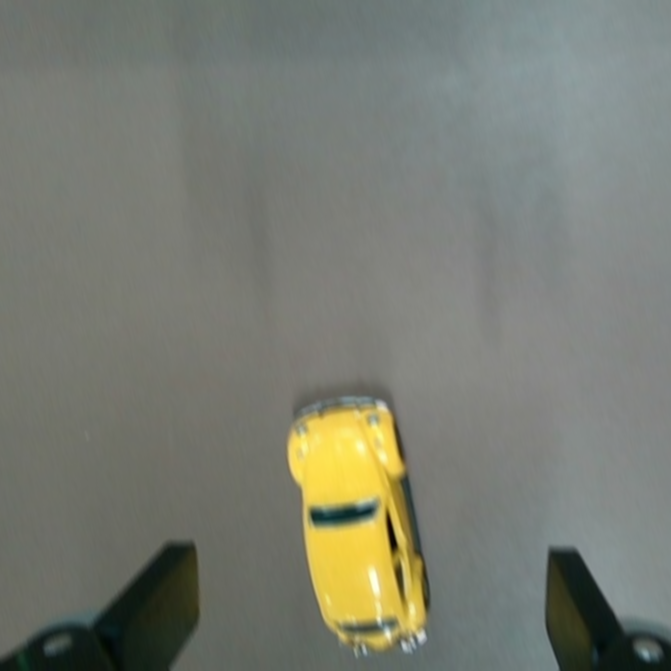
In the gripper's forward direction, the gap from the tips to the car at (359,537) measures 0.076m.
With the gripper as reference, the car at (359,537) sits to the left.
